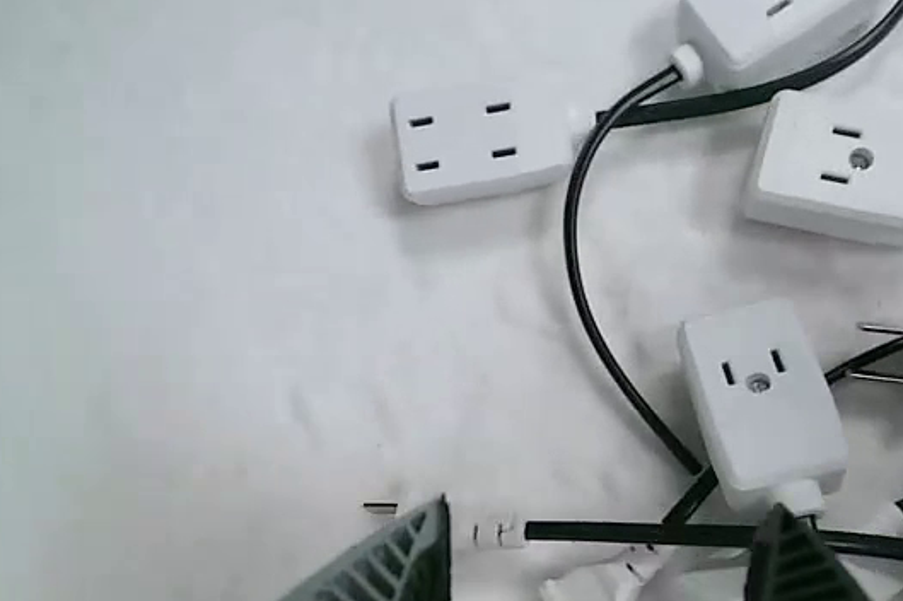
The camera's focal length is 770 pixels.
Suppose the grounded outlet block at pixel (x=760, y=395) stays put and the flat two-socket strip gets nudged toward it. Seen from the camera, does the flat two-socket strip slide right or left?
right
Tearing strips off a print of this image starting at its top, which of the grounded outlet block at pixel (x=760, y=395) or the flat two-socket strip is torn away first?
the flat two-socket strip
